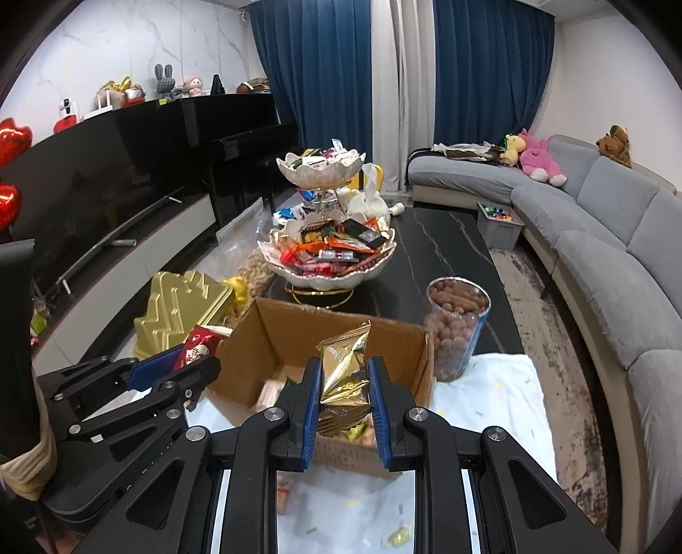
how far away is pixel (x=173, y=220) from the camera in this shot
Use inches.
It's about 48.0 in away.
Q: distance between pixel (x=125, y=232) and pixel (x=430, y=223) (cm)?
Somewhere around 160.6 cm.
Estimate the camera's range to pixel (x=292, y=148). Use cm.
221.8 cm from the camera.
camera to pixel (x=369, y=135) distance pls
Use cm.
Pixel (x=369, y=135) sits about 213.7 cm away.
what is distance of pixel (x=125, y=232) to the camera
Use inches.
The camera is 43.7 in from pixel (x=125, y=232).
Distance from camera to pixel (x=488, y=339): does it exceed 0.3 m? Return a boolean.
true
